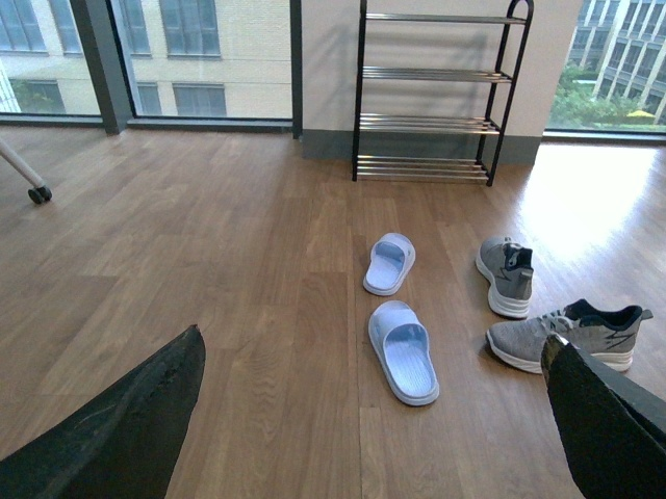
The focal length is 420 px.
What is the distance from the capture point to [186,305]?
2.847 feet

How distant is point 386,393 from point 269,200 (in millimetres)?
796

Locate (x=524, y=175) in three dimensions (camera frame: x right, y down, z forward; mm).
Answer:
(708, -296, 1521)

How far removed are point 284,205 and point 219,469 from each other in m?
0.83

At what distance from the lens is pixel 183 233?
3.700 feet

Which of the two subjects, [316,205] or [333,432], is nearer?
[333,432]

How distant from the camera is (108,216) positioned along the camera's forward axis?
120.9cm

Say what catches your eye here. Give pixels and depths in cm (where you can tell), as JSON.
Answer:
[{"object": "castor wheel", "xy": [41, 193], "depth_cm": 133.0}, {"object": "shoe rack", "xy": [436, 94]}]

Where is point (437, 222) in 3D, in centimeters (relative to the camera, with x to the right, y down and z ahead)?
(30.3, -9.4, 120.1)

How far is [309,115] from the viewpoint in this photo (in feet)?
5.08

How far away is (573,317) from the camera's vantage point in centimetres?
74.3

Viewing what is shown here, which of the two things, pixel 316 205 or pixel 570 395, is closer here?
pixel 570 395

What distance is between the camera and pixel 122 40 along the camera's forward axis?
1.79 m

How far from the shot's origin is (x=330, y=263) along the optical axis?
1.01 metres

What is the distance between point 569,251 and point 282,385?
82.5 centimetres

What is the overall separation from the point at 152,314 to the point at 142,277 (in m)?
0.15

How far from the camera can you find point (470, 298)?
906 millimetres

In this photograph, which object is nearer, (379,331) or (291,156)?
(379,331)
